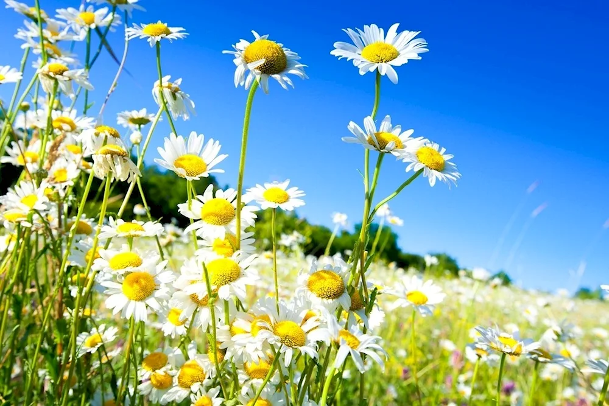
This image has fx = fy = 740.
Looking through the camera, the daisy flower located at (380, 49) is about 333 mm away.
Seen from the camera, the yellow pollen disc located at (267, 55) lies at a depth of 305 mm.
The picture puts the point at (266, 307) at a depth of 307 mm.
